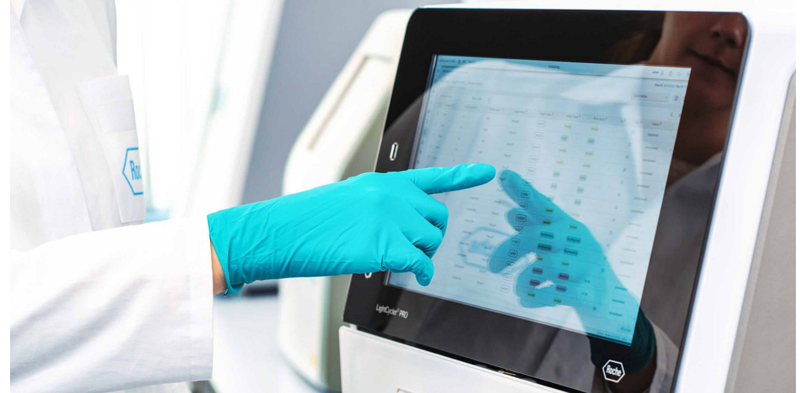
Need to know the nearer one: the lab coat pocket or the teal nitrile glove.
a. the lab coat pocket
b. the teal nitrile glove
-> b
